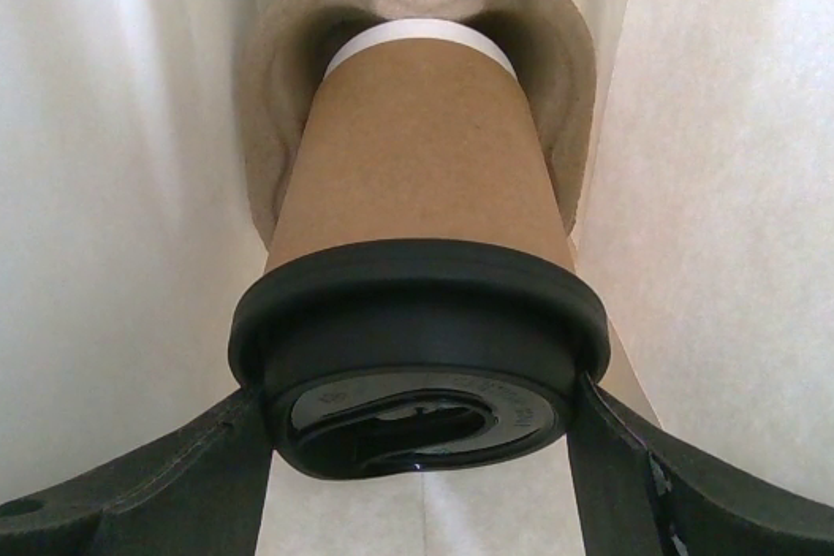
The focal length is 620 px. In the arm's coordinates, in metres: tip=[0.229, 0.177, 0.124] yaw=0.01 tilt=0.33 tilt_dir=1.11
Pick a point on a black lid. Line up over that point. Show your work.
Black lid: pixel (415, 346)
Spot straight below the gripper: (423, 392)
Error right in the picture ≈ -0.004 m
Error up in the picture ≈ 0.027 m
Picture right, in the arm's axes = (cos(yaw), sin(yaw)) = (cos(0.01), sin(0.01)) = (1.000, 0.010)
Picture up, in the arm's axes = (-sin(yaw), cos(yaw)) = (-0.010, 1.000)
Move = error right × picture right + error up × picture up = -0.004 × (1.000, 0.010) + 0.027 × (-0.010, 1.000) = (-0.004, 0.027) m
New position = tip + move = (0.229, 0.177) + (-0.004, 0.027) = (0.225, 0.204) m
Length of the move = √((-0.004)² + 0.027²) = 0.027 m
Lined up to begin with (within 0.02 m)? 0.027 ≥ 0.02, so no
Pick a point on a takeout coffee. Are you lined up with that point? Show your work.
Takeout coffee: pixel (413, 163)
Spot straight below the gripper: (423, 392)
Error right in the picture ≈ 0.002 m
Error up in the picture ≈ 0.046 m
Picture right, in the arm's axes = (cos(yaw), sin(yaw)) = (cos(0.01), sin(0.01)) = (1.000, 0.010)
Picture up, in the arm's axes = (-sin(yaw), cos(yaw)) = (-0.010, 1.000)
Move = error right × picture right + error up × picture up = 0.002 × (1.000, 0.010) + 0.046 × (-0.010, 1.000) = (0.002, 0.046) m
New position = tip + move = (0.229, 0.177) + (0.002, 0.046) = (0.231, 0.223) m
Length of the move = √(0.002² + 0.046²) = 0.046 m
Lined up (within 0.02 m)? 0.046 ≥ 0.02, so no
